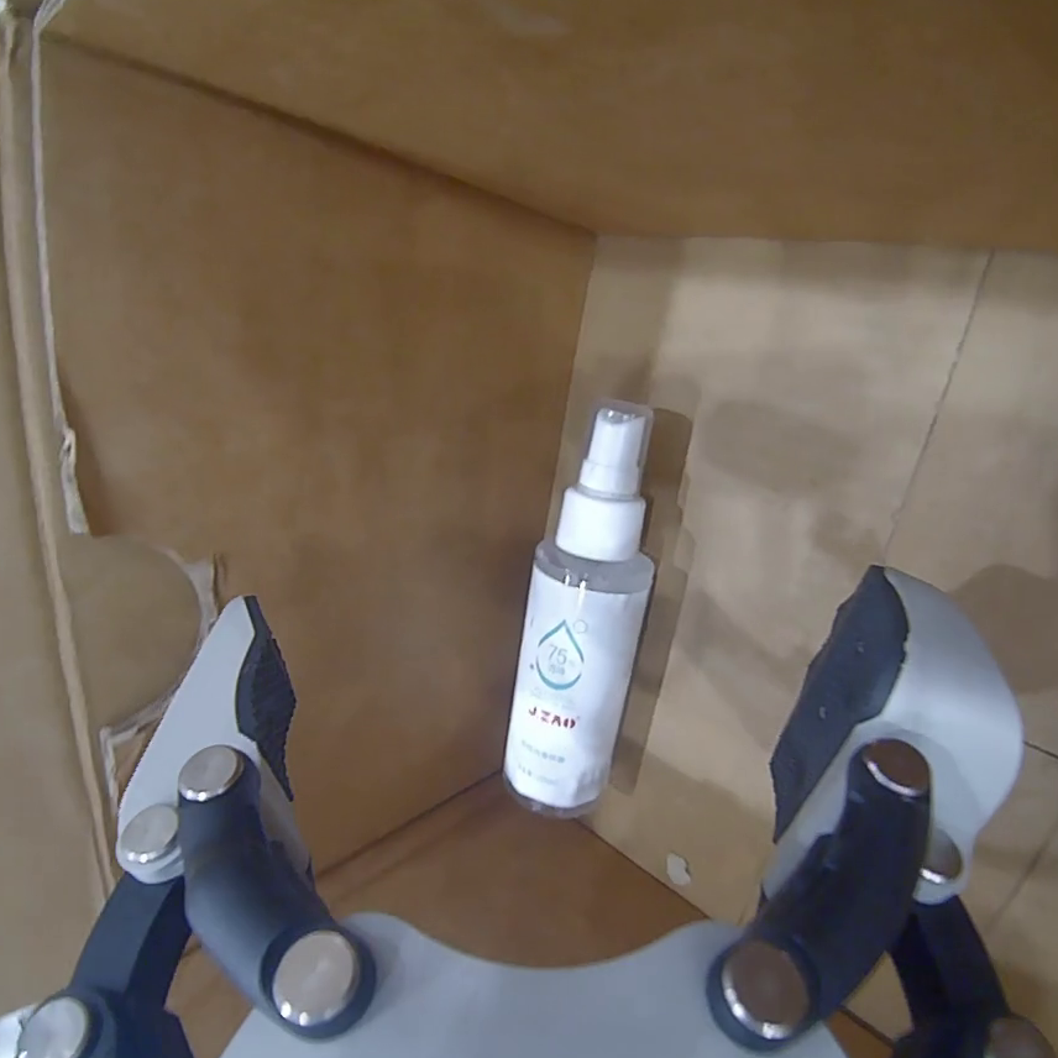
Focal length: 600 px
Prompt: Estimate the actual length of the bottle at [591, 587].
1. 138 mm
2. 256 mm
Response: 1. 138 mm

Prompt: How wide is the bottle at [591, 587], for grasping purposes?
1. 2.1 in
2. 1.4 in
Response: 2. 1.4 in

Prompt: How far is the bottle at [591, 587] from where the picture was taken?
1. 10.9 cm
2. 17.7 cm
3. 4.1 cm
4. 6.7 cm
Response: 2. 17.7 cm

